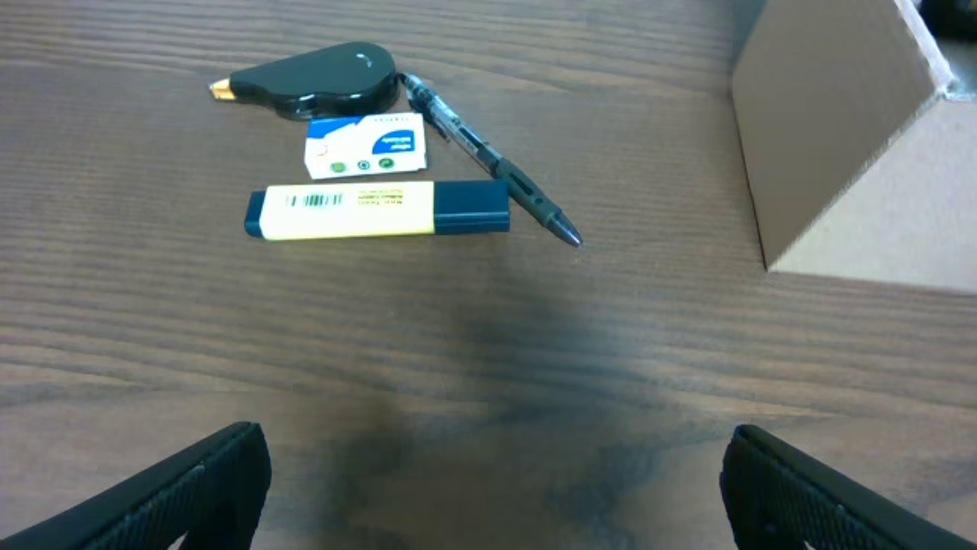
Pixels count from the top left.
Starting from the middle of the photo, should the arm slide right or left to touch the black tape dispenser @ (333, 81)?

Left.

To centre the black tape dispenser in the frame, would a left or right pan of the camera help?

Left.

